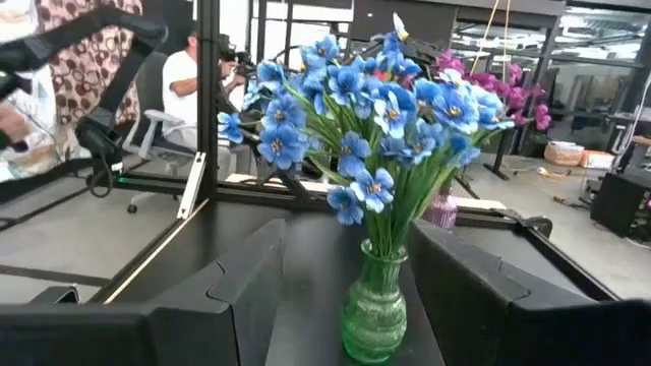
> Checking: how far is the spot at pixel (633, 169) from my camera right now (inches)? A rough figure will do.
122 inches from the camera.
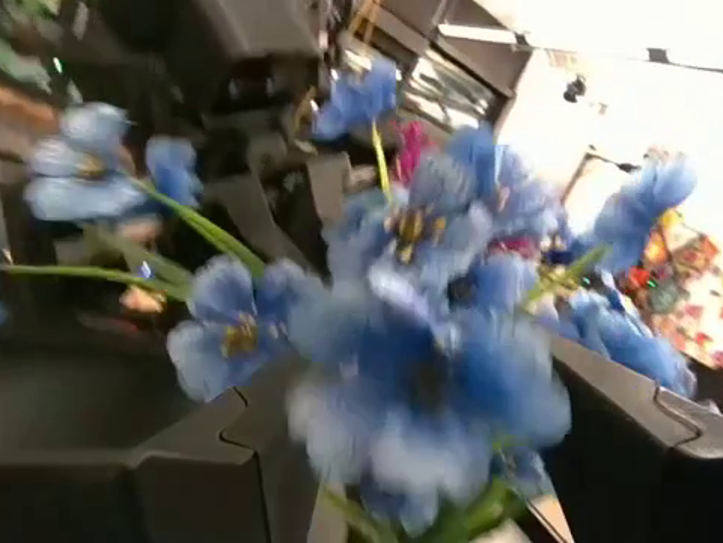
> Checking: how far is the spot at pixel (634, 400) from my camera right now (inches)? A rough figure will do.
3 inches from the camera.
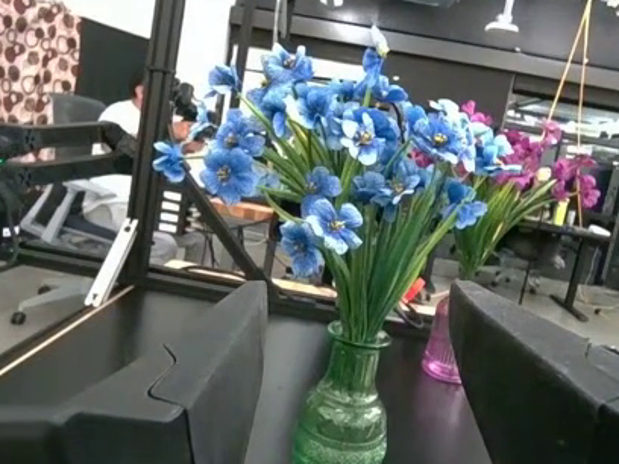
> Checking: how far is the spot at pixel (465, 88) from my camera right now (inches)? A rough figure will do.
182 inches from the camera.
